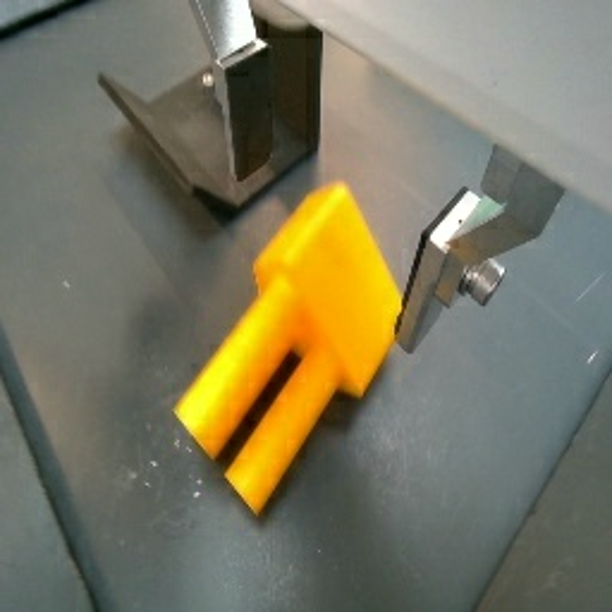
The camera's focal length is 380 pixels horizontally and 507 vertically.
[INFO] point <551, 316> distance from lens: 217 mm
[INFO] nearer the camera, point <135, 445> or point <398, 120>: point <135, 445>
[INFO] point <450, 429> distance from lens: 189 mm
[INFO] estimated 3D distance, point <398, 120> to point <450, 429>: 191 mm
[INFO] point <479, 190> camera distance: 263 mm
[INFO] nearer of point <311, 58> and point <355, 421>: point <355, 421>
